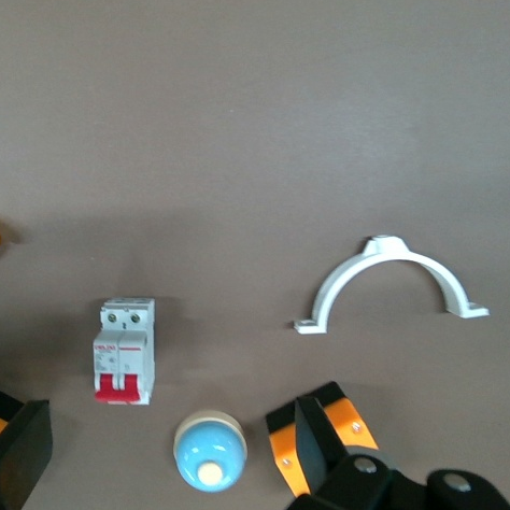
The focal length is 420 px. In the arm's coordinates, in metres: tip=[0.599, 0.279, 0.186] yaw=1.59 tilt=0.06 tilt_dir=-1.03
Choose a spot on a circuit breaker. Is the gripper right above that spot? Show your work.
Circuit breaker: pixel (125, 341)
Where the gripper would land: (196, 292)
Offset right in the picture ≈ -0.048 m
Offset up in the picture ≈ -0.021 m
Picture right, in the arm's axes = (cos(yaw), sin(yaw)) = (cos(1.59), sin(1.59)) = (-0.019, 1.000)
Picture up, in the arm's axes = (-sin(yaw), cos(yaw)) = (-1.000, -0.019)
Move = offset right * picture right + offset up * picture up = -0.048 * (-0.019, 1.000) + (-0.021) * (-1.000, -0.019) = (0.022, -0.048) m
Target = tip + move = (0.599, 0.279) + (0.022, -0.048) = (0.621, 0.231) m
Length of the move = sqrt(0.022^2 + (-0.048)^2) = 0.053 m
Lined up (within 0.02 m)? 0.053 >= 0.02, so no
